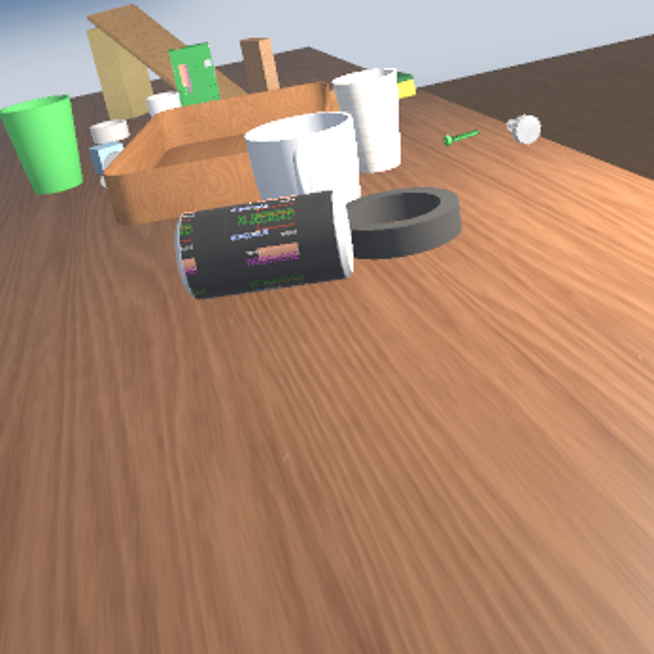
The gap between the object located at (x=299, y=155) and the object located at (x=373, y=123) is 5 cm.
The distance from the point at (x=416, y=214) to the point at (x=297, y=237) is 17 cm.
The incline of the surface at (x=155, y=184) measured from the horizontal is 90 deg.
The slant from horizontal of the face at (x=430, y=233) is 90 deg.
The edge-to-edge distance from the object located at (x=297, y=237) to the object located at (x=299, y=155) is 7 cm.
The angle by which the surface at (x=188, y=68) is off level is 90 deg.
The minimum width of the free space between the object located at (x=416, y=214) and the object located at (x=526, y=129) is 20 cm.
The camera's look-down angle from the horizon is 23 deg.
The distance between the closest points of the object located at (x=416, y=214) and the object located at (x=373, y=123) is 16 cm.
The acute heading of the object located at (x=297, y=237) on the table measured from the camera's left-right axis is 4 deg.
